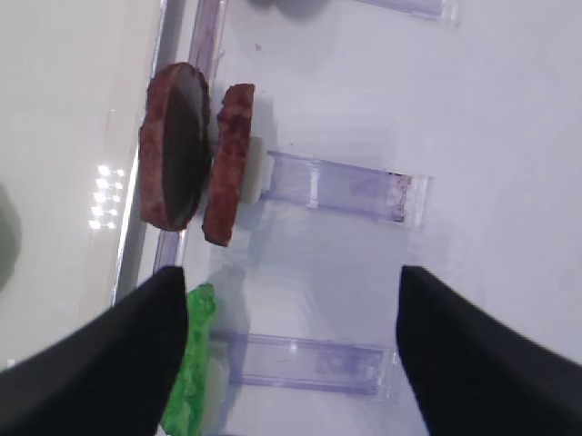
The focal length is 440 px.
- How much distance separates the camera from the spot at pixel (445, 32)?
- I'd estimate 0.317m.
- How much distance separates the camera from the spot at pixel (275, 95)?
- I'd estimate 0.302m.
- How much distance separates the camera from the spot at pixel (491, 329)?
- I'd estimate 0.085m.
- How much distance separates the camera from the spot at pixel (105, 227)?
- I'd estimate 0.289m.
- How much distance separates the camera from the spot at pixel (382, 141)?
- I'd estimate 0.315m.
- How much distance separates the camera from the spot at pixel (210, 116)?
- I'd estimate 0.288m.
